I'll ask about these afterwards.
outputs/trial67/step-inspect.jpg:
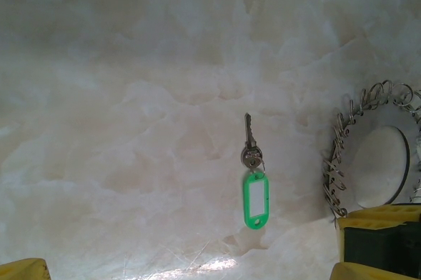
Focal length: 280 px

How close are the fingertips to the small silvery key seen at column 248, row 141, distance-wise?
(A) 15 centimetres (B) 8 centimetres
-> A
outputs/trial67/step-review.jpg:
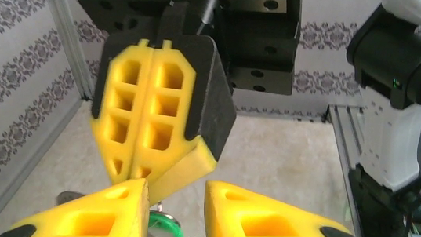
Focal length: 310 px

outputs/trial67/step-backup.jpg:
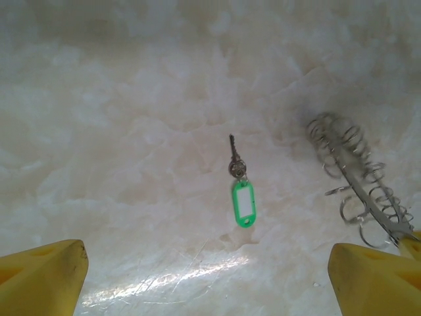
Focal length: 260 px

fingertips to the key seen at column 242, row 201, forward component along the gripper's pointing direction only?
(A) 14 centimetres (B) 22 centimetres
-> A
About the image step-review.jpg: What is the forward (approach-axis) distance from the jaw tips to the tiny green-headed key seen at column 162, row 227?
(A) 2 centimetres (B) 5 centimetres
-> A
